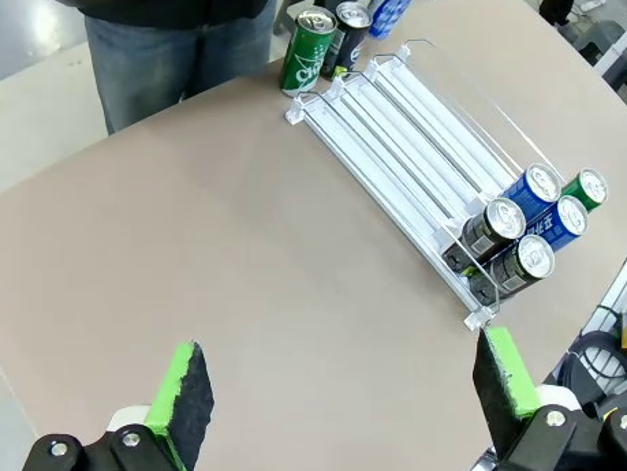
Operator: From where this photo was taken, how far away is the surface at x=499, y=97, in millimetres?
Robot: The camera is 799 millimetres from the surface at x=499, y=97.
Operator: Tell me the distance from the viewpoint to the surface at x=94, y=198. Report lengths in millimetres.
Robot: I'd say 550 millimetres.
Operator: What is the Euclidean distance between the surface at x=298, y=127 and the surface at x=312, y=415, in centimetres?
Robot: Estimated: 37.3 centimetres.
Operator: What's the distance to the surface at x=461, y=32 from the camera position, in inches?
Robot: Roughly 33.5 inches from the viewpoint.
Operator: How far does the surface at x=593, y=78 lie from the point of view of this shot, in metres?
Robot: 0.928 metres, roughly.
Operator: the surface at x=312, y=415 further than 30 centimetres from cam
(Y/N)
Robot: Y
